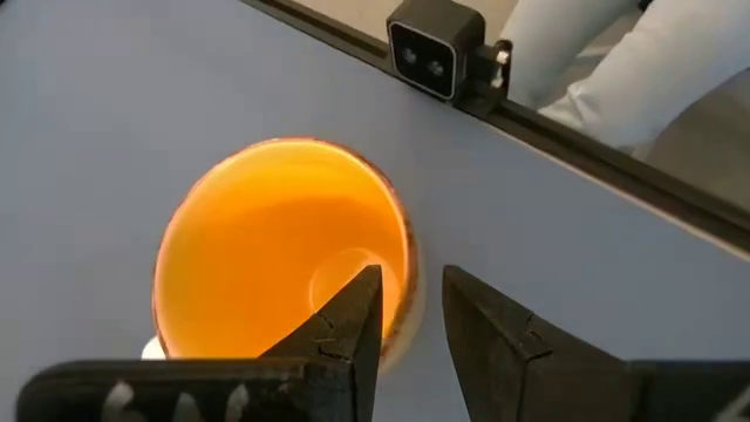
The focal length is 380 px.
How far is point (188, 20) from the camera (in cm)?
31.9
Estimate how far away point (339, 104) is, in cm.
25.9
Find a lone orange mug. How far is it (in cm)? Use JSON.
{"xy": [281, 253], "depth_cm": 17.8}
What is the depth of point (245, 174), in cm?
13.9
